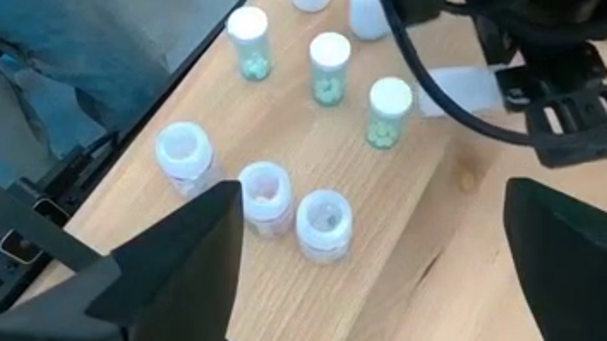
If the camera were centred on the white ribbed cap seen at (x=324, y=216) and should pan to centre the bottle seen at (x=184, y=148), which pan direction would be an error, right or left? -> Right
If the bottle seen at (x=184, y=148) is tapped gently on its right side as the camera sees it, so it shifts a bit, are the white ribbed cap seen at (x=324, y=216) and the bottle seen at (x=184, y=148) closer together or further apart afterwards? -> Further apart
